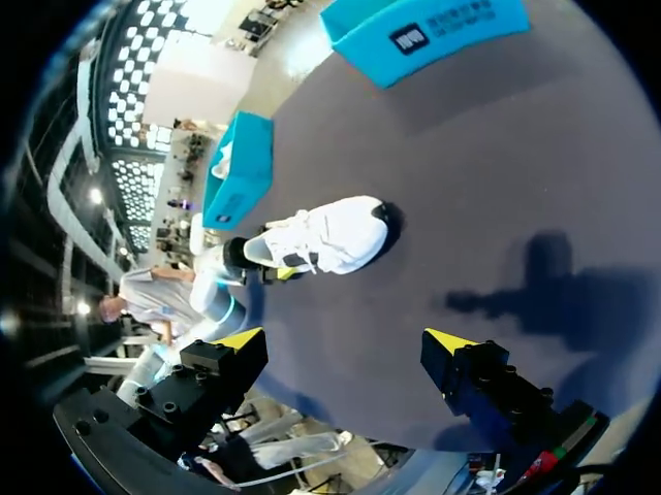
the teal box located at 230,196 vs the shoe located at 336,237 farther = the teal box
the shoe located at 336,237 physical width = 3.8 in
